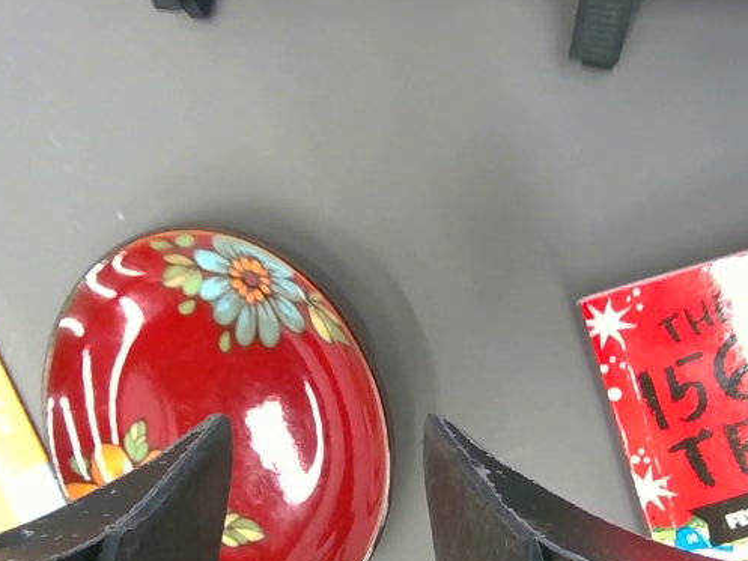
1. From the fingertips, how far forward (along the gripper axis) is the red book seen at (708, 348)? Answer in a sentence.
Along where the gripper points, the separation between its tips and the red book seen at (708, 348) is 0.018 meters.
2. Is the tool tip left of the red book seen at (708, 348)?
yes
